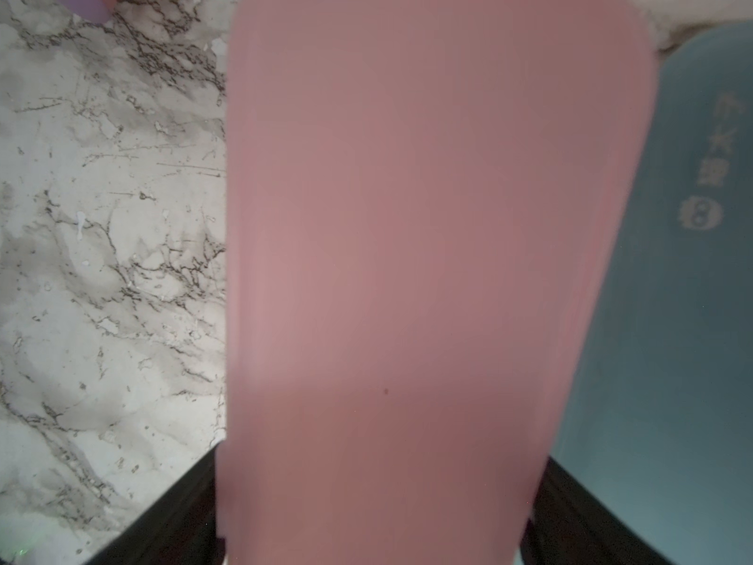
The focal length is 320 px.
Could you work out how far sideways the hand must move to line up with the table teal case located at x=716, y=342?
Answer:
right: 4.4 in
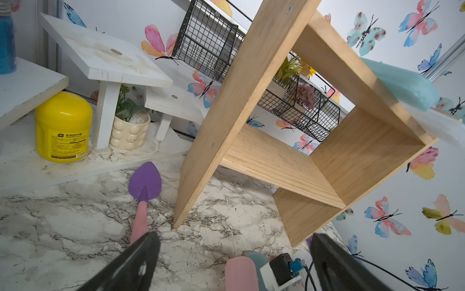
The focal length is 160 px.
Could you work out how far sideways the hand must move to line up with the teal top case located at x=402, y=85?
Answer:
right: 8.8 in
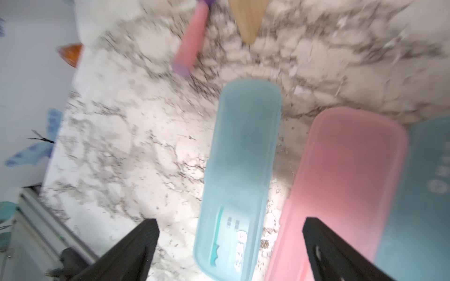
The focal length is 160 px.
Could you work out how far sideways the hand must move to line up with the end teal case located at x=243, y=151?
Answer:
right: 0.6 in
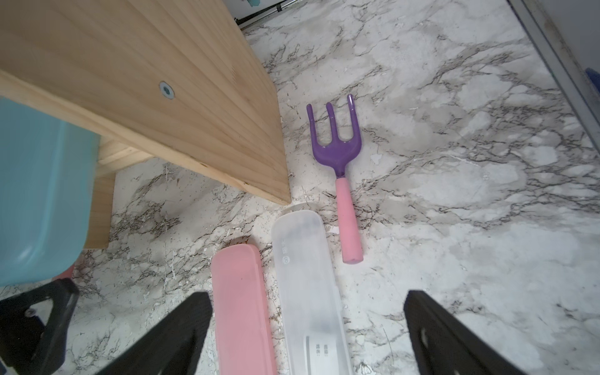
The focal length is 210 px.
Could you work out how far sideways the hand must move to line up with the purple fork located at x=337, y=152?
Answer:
right: 1.7 in
